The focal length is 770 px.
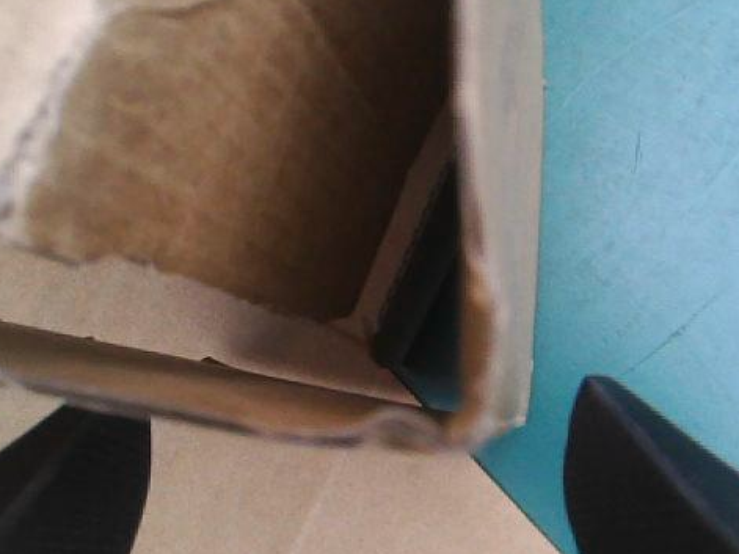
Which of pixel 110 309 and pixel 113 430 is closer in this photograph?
pixel 113 430

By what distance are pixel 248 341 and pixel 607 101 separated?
0.446ft

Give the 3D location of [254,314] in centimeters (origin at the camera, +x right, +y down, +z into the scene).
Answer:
(-3.8, 1.2, 25.6)

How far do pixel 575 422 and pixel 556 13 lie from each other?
16.2 centimetres

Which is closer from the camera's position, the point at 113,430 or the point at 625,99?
the point at 113,430

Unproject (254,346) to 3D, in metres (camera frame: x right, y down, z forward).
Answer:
(-0.037, 0.022, 0.254)

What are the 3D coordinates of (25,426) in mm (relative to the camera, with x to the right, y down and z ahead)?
(-119, 52, 272)

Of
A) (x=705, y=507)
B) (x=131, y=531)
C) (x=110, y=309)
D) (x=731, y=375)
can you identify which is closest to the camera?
(x=705, y=507)

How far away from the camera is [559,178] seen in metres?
0.237

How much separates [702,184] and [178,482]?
186mm

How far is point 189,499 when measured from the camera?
0.837 feet

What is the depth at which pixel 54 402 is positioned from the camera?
271 millimetres

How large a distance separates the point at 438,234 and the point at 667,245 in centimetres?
6.6

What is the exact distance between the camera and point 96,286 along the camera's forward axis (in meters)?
0.270

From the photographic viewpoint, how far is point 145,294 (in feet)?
0.869

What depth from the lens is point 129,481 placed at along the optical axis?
0.113m

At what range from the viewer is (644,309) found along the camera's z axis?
22.8cm

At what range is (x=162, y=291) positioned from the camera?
0.264 meters

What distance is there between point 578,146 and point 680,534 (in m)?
0.166

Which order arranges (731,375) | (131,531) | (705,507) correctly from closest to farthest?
(705,507) < (131,531) < (731,375)

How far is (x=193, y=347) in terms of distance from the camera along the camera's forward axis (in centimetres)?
25.9

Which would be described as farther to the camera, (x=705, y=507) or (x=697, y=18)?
(x=697, y=18)

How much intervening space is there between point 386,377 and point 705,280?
9.7 cm
